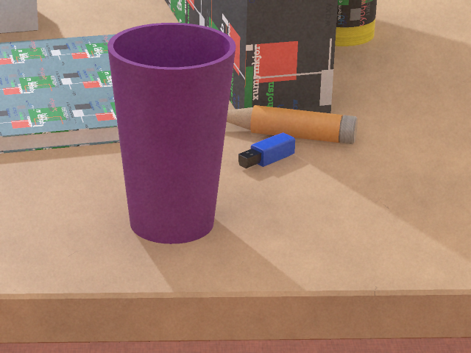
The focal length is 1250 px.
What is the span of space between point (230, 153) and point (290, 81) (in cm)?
6.9

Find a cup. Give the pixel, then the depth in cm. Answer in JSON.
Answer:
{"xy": [171, 125], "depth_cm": 63.4}

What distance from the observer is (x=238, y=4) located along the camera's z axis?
0.795 meters

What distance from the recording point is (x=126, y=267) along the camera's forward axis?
65.1 cm

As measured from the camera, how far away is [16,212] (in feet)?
2.297

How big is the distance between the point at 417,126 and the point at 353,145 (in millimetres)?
54

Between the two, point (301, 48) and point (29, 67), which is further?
point (29, 67)

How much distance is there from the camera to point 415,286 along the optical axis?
2.103ft

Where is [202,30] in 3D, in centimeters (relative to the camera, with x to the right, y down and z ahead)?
(-1.8, -7.8, 67.0)

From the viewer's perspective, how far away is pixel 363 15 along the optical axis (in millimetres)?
933

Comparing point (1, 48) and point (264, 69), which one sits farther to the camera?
point (1, 48)

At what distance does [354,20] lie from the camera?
931 mm

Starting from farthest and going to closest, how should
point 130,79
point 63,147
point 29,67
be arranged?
point 29,67, point 63,147, point 130,79

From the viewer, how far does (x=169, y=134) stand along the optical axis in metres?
0.636

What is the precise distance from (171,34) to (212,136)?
6.6cm

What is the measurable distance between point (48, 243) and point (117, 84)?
0.319ft

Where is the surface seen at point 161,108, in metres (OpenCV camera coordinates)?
(-0.037, -0.034, 0.629)

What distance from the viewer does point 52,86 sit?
32.66 inches
